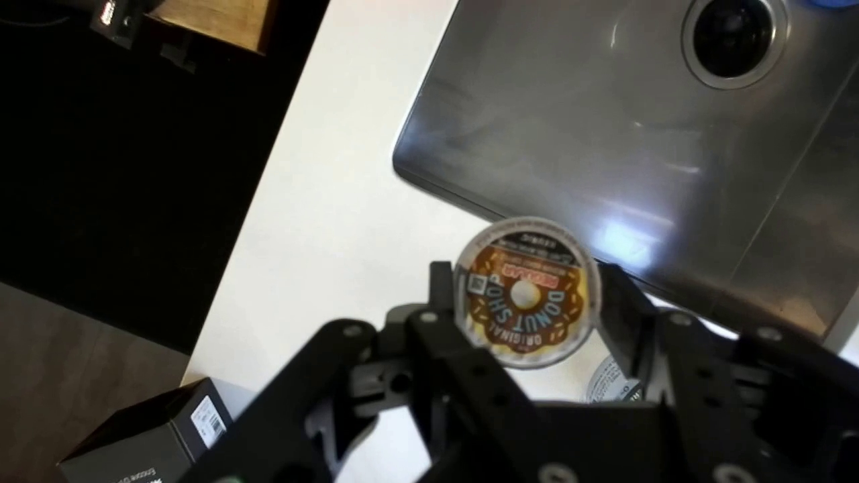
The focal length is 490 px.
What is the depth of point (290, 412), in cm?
9.0
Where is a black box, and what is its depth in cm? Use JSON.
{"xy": [144, 447], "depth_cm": 33.6}
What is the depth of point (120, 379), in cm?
130.4
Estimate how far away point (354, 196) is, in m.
0.373
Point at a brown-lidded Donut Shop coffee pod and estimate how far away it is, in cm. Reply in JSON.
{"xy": [526, 276], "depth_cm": 15.8}
